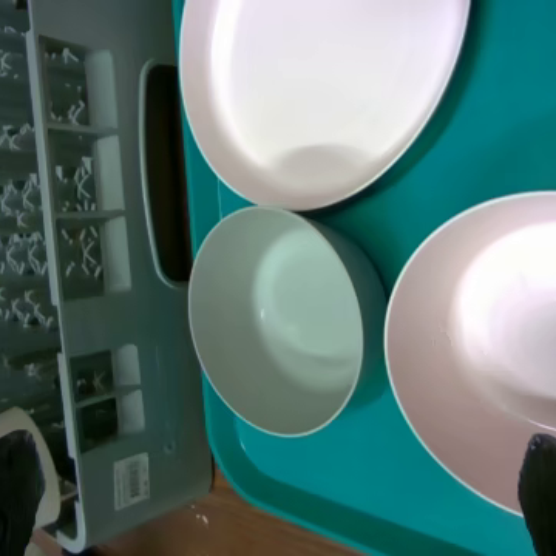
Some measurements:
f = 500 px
### My fingers need to get to the teal tray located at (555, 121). Left or right, up or down, forward or back, by how much each? Tell me briefly.
Should be 11.3 cm right, 4.4 cm up and 14.1 cm forward.

### Gripper-to-plate located at (315, 76) alignment offset, please. Use a full sentence.
Move 1.9 cm right and 5.7 cm up to align with the plate located at (315, 76).

### How far forward of the tool tip is the plate located at (315, 76), along the tool axis? Tell me briefly.
About 22.2 cm along the axis.

